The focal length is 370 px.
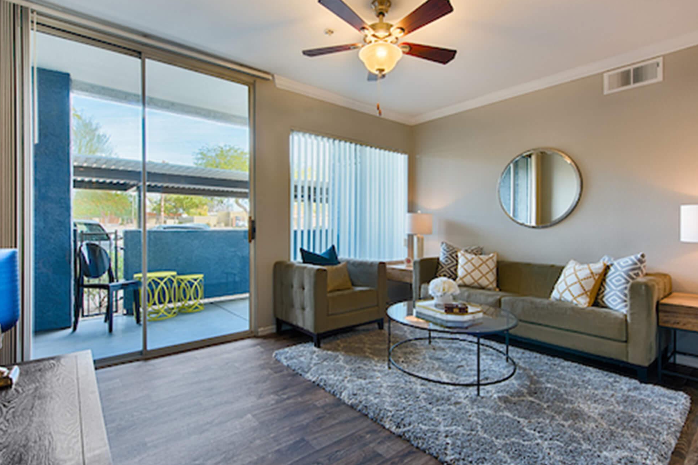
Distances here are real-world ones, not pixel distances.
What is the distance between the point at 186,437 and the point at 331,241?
278 cm

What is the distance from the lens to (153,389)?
2513mm

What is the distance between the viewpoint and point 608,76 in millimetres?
3401

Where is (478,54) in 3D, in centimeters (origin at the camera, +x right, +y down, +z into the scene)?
(116, -158, 335)

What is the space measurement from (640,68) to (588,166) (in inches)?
34.8

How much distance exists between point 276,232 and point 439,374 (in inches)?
86.9

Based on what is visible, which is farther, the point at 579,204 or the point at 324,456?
the point at 579,204

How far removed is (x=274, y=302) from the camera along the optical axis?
154 inches

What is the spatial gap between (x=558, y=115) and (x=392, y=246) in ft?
8.25

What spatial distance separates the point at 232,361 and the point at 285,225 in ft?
5.06

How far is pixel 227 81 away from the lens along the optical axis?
3738mm

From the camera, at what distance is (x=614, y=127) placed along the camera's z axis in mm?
3399

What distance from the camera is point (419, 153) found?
5.20 metres

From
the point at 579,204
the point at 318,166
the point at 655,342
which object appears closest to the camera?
the point at 655,342

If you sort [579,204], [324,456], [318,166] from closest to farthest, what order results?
[324,456], [579,204], [318,166]

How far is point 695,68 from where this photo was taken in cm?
297

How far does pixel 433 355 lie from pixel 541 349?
42.7 inches

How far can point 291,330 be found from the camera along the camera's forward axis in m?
3.93

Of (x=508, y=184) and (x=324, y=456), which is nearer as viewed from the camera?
(x=324, y=456)

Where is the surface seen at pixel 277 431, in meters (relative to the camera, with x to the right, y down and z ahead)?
(-0.39, 1.10, 1.98)

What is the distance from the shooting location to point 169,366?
2946 millimetres

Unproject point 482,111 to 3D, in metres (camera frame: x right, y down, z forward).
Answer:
(1.59, -1.43, 4.42)

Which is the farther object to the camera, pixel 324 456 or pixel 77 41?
pixel 77 41
